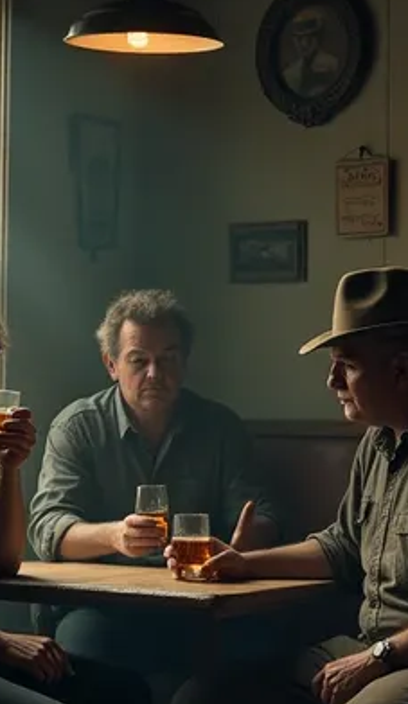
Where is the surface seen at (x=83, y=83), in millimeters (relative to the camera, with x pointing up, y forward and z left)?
(785, 5164, 354)

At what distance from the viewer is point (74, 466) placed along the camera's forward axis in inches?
176

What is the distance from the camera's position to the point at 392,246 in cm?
493

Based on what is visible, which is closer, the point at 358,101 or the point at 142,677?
the point at 142,677

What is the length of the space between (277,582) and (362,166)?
1.56 metres

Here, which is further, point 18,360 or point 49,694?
point 18,360

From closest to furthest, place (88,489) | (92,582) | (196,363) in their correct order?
(92,582) < (88,489) < (196,363)

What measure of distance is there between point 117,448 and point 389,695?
144 cm

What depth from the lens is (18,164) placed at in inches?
193

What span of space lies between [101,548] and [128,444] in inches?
18.6

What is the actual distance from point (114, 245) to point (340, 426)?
0.94m

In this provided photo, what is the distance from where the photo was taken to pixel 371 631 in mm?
3634

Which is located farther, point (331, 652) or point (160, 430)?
point (160, 430)

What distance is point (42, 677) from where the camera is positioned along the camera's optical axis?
3448 mm

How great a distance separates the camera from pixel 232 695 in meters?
3.74

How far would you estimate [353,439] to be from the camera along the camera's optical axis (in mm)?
4766

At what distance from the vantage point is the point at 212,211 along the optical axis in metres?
5.27

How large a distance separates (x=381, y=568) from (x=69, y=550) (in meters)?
0.94

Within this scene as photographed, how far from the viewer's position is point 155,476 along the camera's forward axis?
14.9 ft

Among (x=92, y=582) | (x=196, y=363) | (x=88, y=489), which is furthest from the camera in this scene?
(x=196, y=363)

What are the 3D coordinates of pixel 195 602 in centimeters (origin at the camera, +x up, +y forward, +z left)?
(-50, 346, 2)

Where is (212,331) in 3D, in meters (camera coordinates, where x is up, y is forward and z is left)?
(0.06, 5.26, -0.03)

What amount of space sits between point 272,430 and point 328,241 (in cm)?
57
